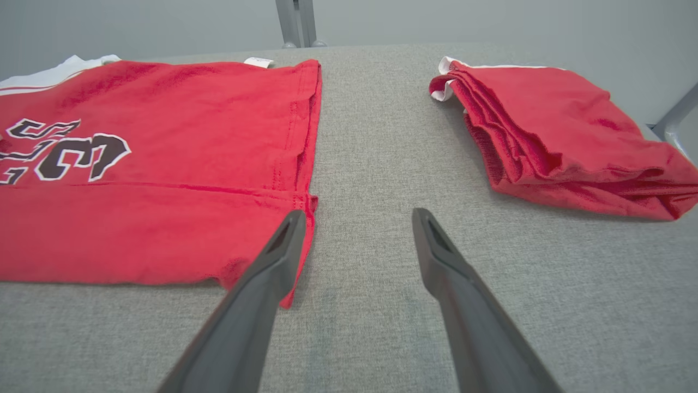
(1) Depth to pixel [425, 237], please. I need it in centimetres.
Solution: 9.2 cm
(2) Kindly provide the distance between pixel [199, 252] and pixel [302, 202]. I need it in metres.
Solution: 0.070 m
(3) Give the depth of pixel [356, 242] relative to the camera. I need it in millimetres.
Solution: 176 mm
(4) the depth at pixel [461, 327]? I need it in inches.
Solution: 2.7 in
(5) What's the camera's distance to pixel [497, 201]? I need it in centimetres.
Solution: 19.5 cm
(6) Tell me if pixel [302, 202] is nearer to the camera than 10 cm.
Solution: No
